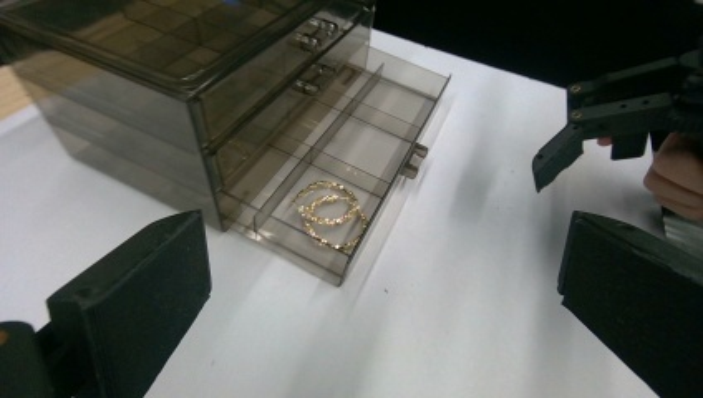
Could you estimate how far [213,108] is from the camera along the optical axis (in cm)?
17.2

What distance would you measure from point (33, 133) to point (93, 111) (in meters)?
0.115

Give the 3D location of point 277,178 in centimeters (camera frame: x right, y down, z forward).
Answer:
(-5.5, -1.6, 26.8)

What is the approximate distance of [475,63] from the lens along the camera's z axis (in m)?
0.404

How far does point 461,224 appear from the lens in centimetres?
26.2

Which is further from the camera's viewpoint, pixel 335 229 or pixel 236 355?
pixel 335 229

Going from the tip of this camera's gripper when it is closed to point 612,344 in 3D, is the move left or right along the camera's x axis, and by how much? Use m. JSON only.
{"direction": "right", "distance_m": 0.045}

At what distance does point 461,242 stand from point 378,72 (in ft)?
0.623

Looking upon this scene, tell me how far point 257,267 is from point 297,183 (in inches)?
2.87

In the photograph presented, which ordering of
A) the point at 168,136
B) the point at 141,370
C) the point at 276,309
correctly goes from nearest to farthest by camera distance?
1. the point at 141,370
2. the point at 168,136
3. the point at 276,309

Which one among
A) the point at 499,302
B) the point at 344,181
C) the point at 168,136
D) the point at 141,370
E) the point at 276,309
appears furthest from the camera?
the point at 344,181

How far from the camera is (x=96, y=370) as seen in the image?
5.5 centimetres

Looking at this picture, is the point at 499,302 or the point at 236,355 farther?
the point at 499,302

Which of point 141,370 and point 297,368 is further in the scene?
point 297,368

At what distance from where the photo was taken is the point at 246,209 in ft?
0.716

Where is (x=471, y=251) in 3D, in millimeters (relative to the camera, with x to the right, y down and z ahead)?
(83, 36, 249)

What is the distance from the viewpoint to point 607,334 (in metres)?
0.076

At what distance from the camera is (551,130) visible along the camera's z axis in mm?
347

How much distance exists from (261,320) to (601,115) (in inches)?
8.98

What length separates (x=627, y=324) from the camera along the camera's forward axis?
0.071 metres

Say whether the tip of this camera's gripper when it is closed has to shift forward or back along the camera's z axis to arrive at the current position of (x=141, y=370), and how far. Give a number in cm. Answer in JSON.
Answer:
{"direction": "back", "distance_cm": 4.9}

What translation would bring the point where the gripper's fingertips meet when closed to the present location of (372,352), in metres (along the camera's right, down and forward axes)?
(0.002, 0.077, 0.085)

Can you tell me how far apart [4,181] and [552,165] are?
353mm

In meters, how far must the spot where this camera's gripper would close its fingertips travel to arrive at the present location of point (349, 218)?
0.139

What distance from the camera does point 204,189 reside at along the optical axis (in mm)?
202

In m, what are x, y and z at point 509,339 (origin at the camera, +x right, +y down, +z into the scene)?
(0.094, 0.083, 0.213)

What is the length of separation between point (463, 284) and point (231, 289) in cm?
14.4
